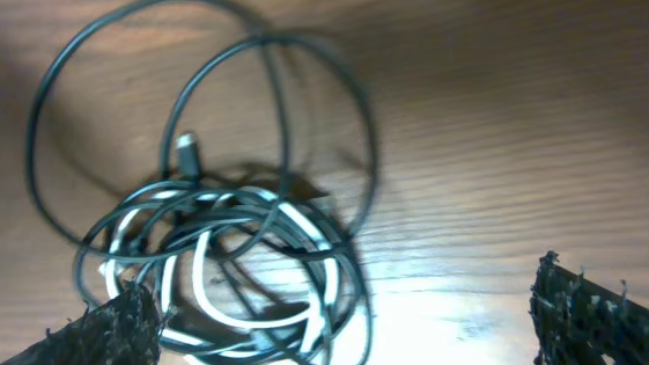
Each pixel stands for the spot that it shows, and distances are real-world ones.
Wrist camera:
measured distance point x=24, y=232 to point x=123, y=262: 3.3 inches
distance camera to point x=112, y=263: 8.7 inches
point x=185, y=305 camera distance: 9.0 inches
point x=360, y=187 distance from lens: 8.2 inches
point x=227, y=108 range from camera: 8.5 inches
